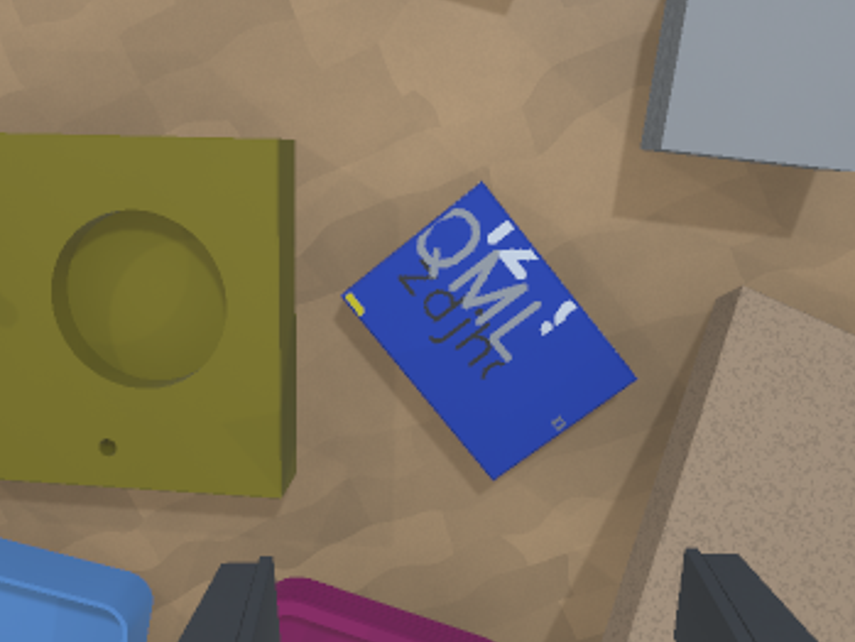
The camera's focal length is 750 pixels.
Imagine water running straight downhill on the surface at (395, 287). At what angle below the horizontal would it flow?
Approximately 0°

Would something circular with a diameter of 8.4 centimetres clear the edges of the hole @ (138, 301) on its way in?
No

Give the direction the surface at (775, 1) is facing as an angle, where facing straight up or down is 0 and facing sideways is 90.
Approximately 0°

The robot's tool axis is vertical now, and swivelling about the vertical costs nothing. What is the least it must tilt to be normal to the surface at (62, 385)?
Approximately 0°

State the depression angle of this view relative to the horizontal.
Approximately 77°

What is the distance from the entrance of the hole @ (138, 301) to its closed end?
Approximately 0.8 centimetres

